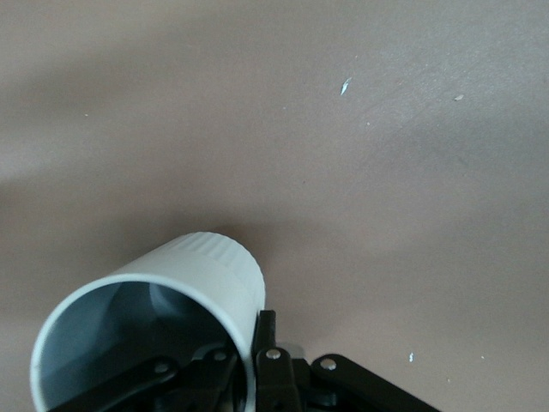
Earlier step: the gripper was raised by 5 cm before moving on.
Tell me the distance between the camera and pixel x=53, y=209. Report lengths in m. Round it.
=> The camera is 0.23 meters from pixel x=53, y=209.
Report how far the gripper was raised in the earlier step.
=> 5 cm
For this image, determine the depth of the cup seen at x=206, y=266. Report lengths in m. Round it.
=> 0.15 meters from the camera.
Let me know the depth of pixel x=120, y=262. Report lengths in m. Round it.
=> Somewhere near 0.23 meters.
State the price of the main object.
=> Can't tell from the photo.
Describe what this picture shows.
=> A white, cup-like object with a ridged end lies on its side at the black gripper's fingers, above a plain surface with a few small specks.
Depth to pixel x=490, y=293, please. Report lengths in m. Round it.
=> The depth is 0.21 meters.
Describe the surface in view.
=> It is a plain, brownish-grey surface with a few small pale flecks.
